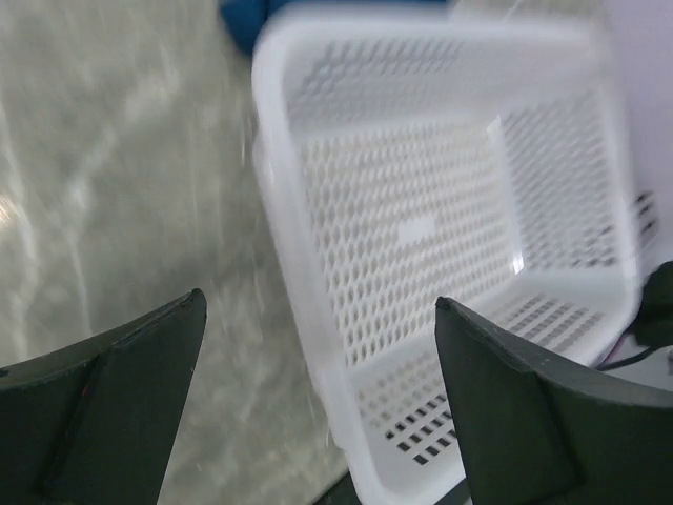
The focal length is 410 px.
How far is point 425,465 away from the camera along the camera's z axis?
252 mm

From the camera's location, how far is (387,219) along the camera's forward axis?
0.366 meters

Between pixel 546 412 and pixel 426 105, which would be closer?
pixel 546 412

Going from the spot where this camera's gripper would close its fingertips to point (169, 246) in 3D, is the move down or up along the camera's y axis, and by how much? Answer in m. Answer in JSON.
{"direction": "up", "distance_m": 0.023}

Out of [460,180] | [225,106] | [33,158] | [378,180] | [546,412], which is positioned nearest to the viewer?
[546,412]

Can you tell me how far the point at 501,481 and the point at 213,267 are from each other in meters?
0.226

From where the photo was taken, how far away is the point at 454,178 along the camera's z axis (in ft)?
1.380

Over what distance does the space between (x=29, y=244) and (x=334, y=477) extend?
266 mm

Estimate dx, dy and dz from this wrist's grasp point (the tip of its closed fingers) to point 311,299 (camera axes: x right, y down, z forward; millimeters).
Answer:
(-5, 4, 51)

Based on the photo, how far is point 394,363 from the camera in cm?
35.7

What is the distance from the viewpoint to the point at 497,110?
1.426ft

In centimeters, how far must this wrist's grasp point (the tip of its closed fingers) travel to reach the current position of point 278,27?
13.8

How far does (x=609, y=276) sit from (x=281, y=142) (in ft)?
1.216

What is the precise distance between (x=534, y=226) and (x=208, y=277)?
35.2 cm

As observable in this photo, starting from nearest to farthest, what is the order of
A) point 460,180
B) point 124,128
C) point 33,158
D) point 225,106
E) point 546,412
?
point 546,412
point 33,158
point 124,128
point 225,106
point 460,180

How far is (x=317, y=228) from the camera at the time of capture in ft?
1.064

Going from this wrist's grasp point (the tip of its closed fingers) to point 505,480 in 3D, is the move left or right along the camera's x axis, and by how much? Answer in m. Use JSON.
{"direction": "right", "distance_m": 0.042}

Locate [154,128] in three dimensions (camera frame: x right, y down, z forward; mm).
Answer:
(-115, -80, 260)

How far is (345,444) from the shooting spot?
0.213 metres

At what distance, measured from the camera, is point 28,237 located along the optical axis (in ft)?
0.726

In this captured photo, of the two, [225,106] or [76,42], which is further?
[225,106]

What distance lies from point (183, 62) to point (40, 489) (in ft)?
0.878

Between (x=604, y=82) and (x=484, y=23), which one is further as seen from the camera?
(x=604, y=82)

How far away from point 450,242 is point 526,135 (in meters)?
0.141

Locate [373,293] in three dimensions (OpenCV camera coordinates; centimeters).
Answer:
(3.3, 3.2, 35.4)

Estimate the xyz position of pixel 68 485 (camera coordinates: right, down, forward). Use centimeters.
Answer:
(-5.0, 4.3, 7.6)

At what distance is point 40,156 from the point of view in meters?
0.226
